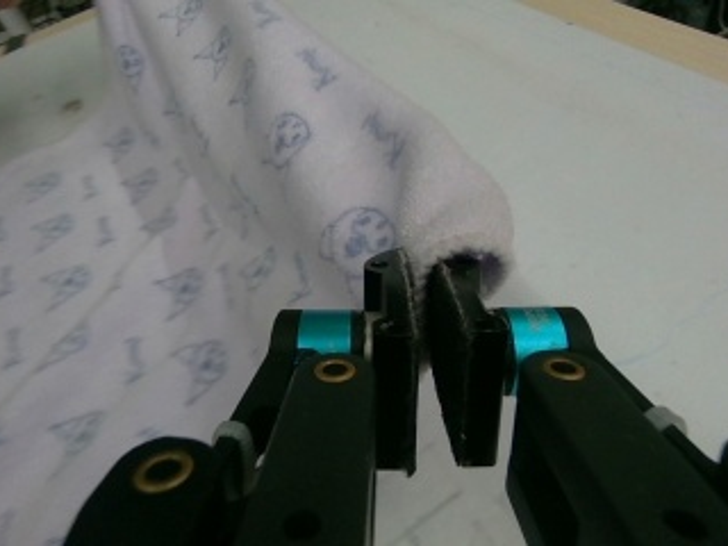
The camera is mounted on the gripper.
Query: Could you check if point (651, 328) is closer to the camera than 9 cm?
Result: No.
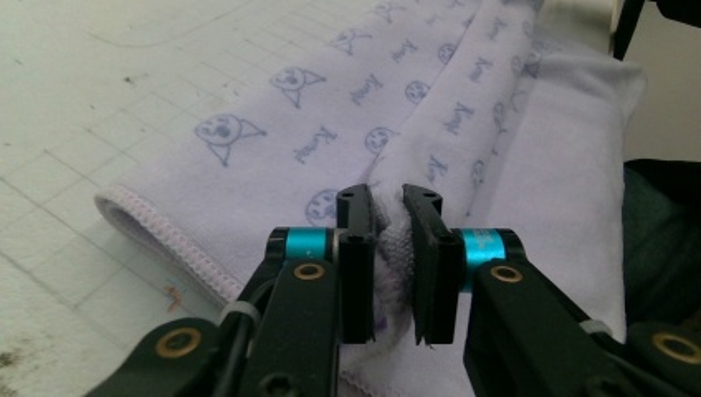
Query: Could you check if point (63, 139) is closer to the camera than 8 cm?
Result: No.
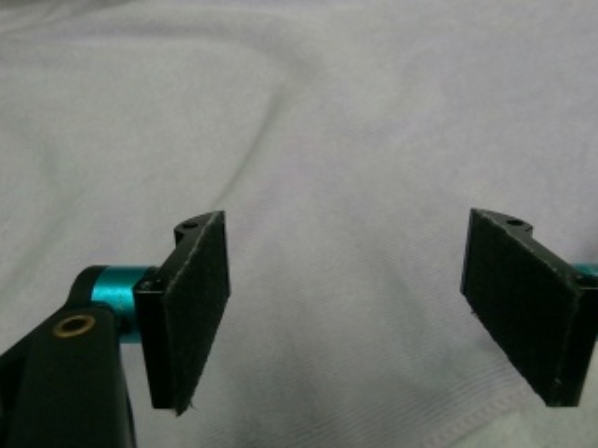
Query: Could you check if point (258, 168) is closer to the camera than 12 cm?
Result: No.
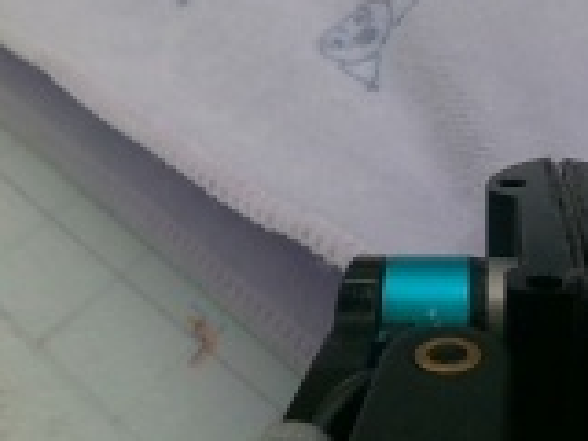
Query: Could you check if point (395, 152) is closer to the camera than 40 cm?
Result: Yes.
